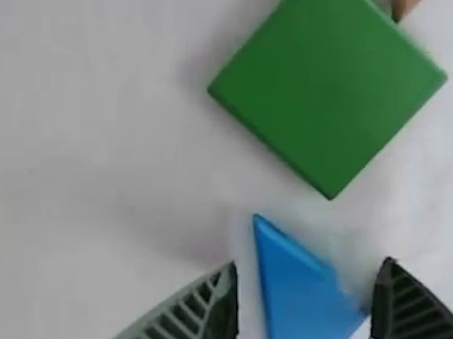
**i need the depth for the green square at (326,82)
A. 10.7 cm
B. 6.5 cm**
A. 10.7 cm

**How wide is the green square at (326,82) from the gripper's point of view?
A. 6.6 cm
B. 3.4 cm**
B. 3.4 cm

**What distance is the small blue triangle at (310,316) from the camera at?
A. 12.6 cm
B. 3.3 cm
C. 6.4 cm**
A. 12.6 cm

